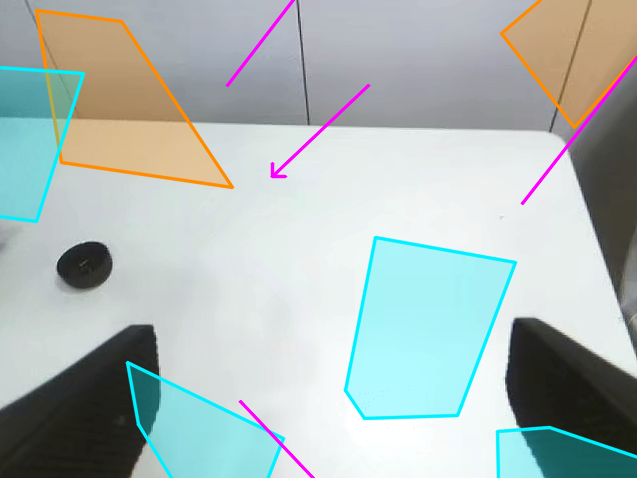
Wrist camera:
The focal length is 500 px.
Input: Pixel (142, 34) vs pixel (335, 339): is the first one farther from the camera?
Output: Yes
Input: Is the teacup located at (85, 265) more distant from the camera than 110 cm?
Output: No
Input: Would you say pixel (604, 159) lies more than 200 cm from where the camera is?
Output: No
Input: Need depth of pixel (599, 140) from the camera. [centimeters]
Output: 80.9
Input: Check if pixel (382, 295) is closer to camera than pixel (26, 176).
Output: Yes
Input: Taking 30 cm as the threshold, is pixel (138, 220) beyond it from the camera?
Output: Yes
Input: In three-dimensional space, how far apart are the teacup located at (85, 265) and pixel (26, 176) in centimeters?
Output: 21.6
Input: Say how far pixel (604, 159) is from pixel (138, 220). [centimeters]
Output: 73.4
